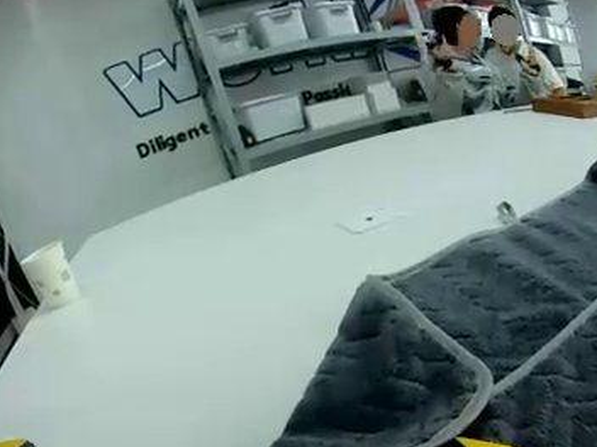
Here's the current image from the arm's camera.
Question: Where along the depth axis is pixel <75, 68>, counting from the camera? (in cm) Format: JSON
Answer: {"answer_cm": 201.6}

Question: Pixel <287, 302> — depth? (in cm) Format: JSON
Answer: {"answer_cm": 29.8}

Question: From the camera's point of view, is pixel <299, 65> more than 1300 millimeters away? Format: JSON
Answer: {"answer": true}

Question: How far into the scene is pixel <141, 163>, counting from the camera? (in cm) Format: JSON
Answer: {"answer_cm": 235.0}

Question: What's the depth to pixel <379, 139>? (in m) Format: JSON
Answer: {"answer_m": 1.026}

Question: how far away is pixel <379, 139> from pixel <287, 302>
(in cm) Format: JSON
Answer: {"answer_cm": 83.1}

